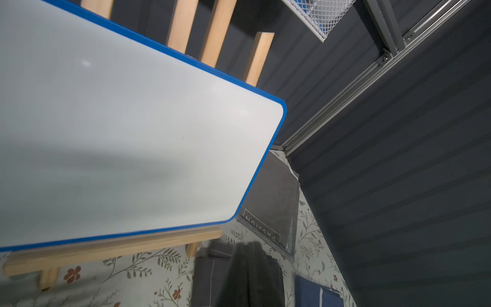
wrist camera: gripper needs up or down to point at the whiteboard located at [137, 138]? Up
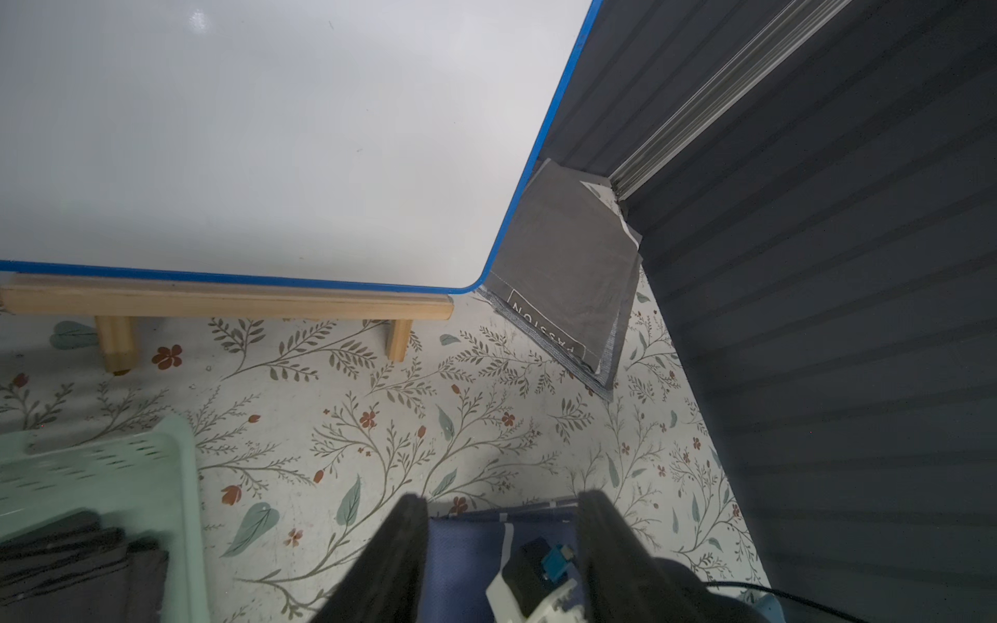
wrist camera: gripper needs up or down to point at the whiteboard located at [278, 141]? Up
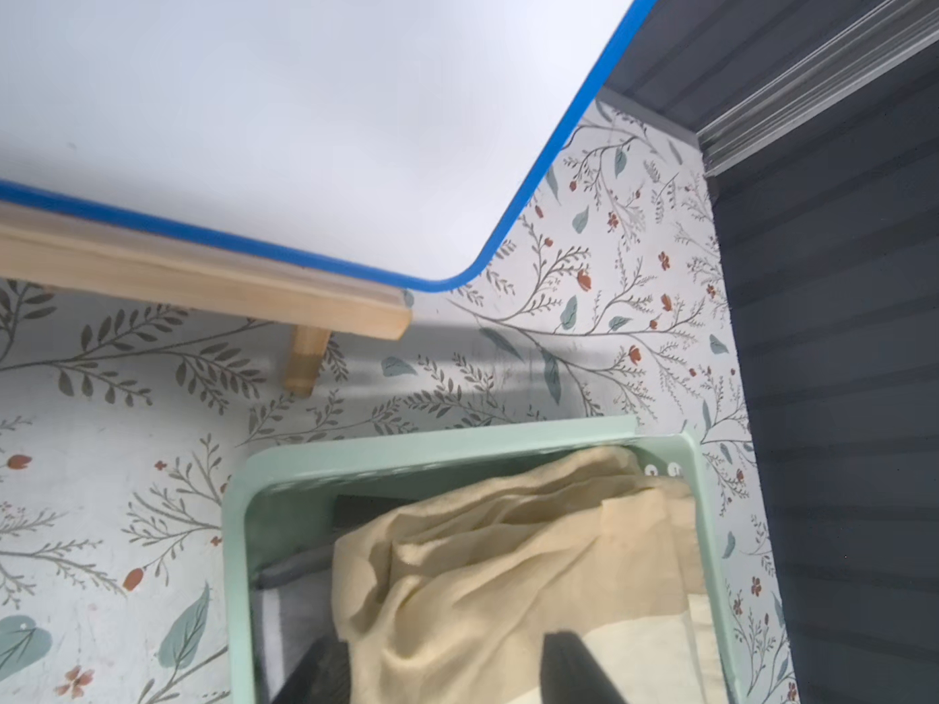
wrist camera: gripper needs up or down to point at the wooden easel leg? Up
